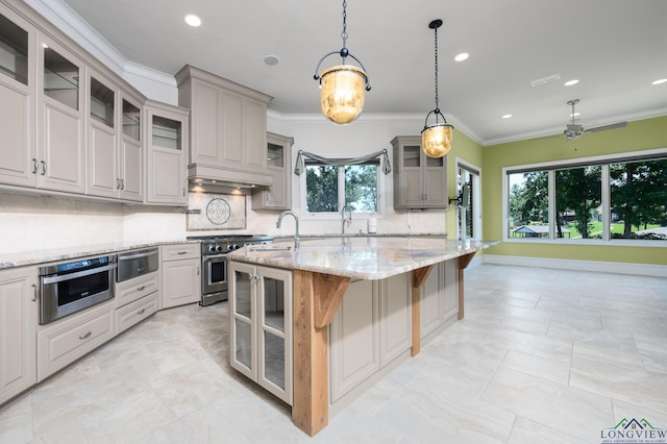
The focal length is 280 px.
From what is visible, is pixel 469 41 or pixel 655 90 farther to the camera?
pixel 655 90

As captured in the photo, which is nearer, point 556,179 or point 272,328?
point 272,328

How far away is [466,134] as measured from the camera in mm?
5969

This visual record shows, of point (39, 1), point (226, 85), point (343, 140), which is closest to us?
point (39, 1)

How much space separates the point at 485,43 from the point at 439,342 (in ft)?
10.3

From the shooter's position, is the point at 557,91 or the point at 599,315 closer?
the point at 599,315

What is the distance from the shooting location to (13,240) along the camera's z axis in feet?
7.05

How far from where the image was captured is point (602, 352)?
2.24 metres

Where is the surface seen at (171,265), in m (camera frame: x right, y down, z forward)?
(-1.90, 0.51, 3.25)

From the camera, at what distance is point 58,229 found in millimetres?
2506

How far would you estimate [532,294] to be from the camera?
13.1 ft

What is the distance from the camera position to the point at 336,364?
153 cm

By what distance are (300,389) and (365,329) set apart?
0.51m

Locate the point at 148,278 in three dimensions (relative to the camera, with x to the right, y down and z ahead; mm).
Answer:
(-1957, 601, 2938)

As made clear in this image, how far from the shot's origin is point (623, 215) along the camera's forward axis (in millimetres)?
5453

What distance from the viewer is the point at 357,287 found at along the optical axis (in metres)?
1.66

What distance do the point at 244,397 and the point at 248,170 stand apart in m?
2.87

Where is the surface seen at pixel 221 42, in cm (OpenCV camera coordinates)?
(-120, -192, 296)

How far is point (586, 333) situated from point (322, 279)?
2871mm

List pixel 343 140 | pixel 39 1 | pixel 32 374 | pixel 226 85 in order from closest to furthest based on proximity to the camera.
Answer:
pixel 32 374 → pixel 39 1 → pixel 226 85 → pixel 343 140

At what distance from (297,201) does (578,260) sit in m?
5.96

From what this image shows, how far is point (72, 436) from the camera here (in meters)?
1.40

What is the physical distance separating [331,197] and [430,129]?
8.83 feet
